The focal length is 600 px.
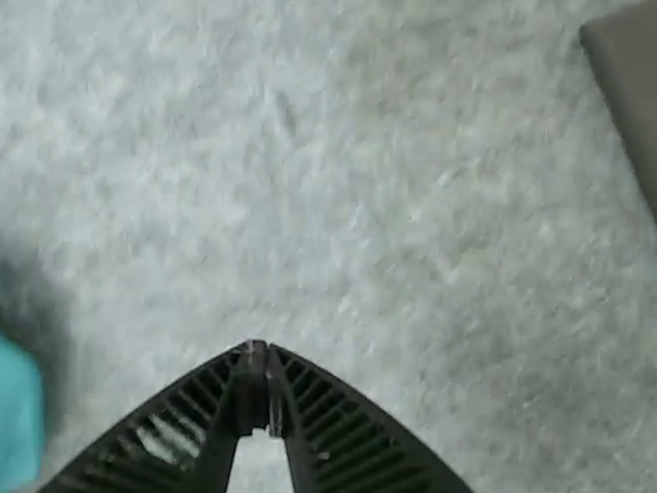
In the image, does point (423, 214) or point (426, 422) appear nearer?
point (423, 214)

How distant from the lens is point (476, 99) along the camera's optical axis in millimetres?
194

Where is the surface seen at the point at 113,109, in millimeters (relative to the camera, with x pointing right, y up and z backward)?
(-70, 45, -192)

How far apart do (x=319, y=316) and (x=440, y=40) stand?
0.100 metres

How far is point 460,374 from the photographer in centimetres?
22.2

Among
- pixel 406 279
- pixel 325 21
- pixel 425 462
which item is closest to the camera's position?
pixel 425 462

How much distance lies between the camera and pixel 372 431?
0.096 metres

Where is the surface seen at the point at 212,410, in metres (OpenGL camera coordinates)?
(-0.020, -0.029, -0.104)

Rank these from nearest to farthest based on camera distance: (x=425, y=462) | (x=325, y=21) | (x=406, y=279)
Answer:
(x=425, y=462)
(x=325, y=21)
(x=406, y=279)

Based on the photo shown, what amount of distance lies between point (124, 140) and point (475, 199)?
0.388ft

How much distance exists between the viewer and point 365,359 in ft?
0.719

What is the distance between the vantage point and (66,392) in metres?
0.220

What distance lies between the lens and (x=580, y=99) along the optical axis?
19.6cm

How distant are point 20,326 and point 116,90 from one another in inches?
3.68

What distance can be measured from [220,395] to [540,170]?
138 mm

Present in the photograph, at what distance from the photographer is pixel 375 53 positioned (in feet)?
0.623

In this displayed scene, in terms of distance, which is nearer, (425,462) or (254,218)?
(425,462)

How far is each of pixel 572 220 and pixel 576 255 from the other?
0.50 inches

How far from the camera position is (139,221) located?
0.665 ft

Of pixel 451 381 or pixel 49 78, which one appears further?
pixel 451 381

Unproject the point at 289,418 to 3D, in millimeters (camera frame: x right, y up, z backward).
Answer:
(-7, -29, -100)

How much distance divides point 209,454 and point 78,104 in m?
0.140

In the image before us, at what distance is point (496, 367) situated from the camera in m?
0.221
